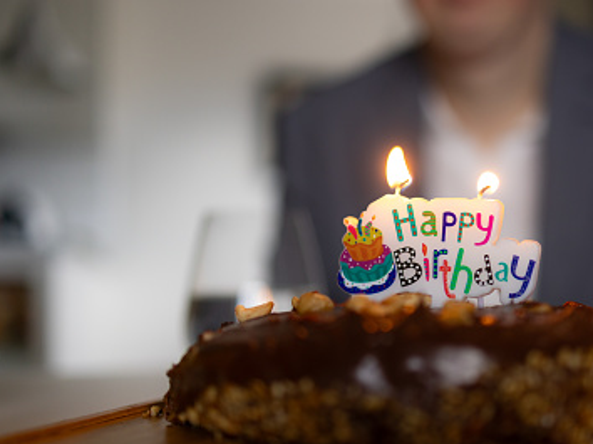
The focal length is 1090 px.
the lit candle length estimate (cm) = 8.5
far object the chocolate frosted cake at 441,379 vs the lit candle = lit candle
